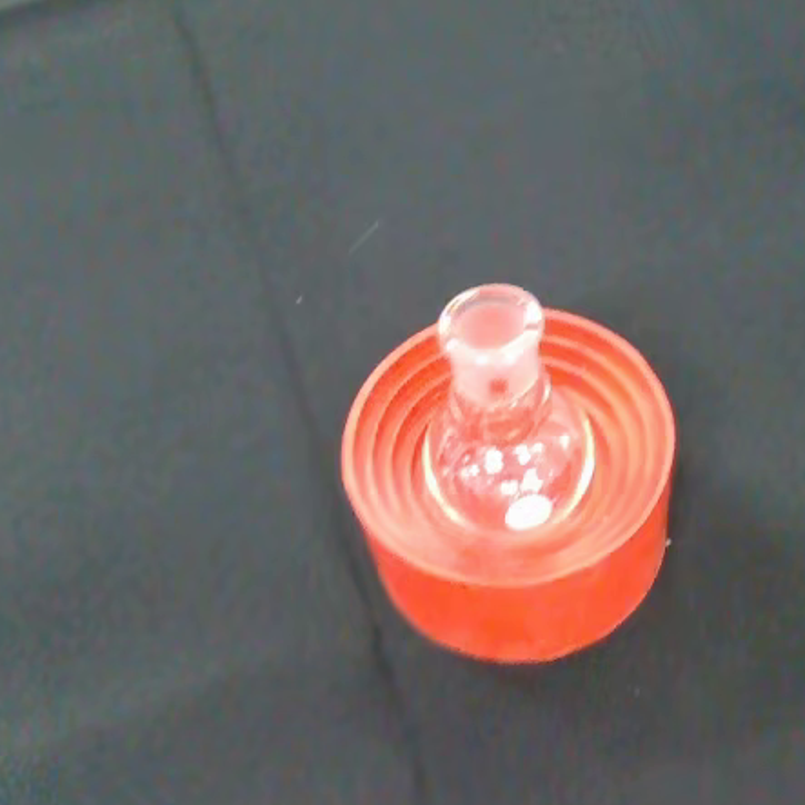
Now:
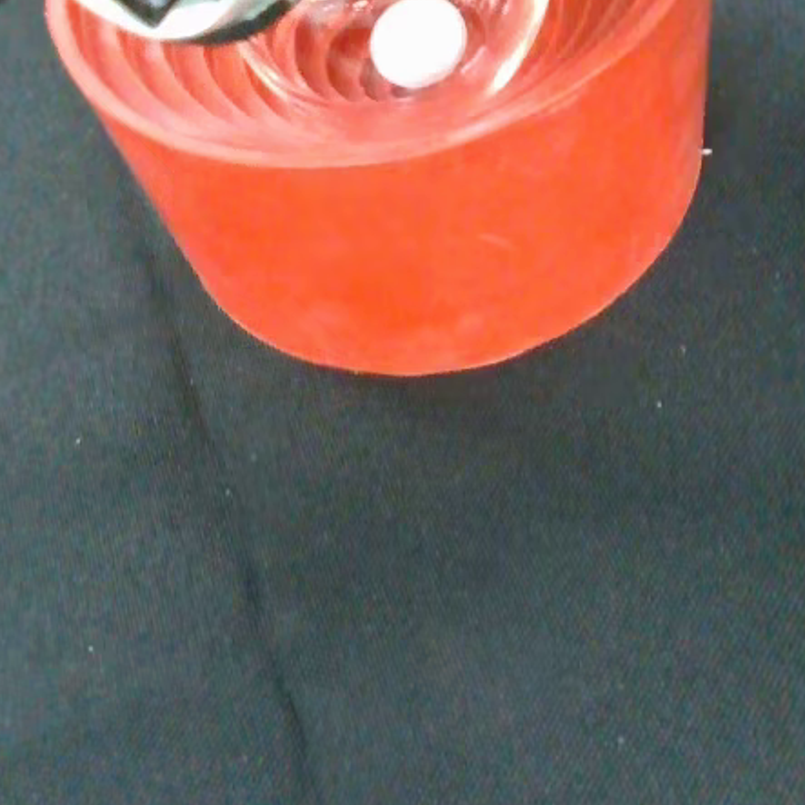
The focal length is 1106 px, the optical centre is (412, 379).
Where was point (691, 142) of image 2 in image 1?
[660, 549]
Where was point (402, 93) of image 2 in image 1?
[517, 532]
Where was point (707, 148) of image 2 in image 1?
[669, 540]
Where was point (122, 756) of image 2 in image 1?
out of view
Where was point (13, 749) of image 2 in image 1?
out of view
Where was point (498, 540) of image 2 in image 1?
[551, 760]
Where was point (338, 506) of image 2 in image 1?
[466, 733]
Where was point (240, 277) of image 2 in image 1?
[424, 609]
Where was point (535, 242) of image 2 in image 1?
[579, 610]
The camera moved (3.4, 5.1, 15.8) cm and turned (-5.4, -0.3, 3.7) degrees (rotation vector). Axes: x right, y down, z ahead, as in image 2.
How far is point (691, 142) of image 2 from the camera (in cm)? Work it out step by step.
Same point in image 1: (660, 549)
Lens distortion: small
With the camera's turn undone = (660, 549) rotated by (5.4, 0.3, -3.7) degrees = (671, 427)
Parallax in y = 427 - 142 = 285 px
Pixels from centre = 427 - 379 = 48 px
Depth = (focal length * move down - pixels from centre * move ahead) / parallax = (1106 * 5.1 - 48 * 15.8) / 285 = (5640.6 - 758.4) / 285 = 4882.2 / 285 = 17.1 cm
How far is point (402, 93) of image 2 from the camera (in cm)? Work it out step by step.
Same point in image 1: (517, 532)
Lens distortion: small
With the camera's turn undone = (517, 532) rotated by (5.4, 0.3, -3.7) degrees = (528, 420)
Parallax in y = 420 - 93 = 327 px
Pixels from centre = 420 - 379 = 41 px
Depth = (focal length * move down - pixels from centre * move ahead) / parallax = (1106 * 5.1 - 41 * 15.8) / 327 = (5640.6 - 647.8) / 327 = 4992.8 / 327 = 15.3 cm
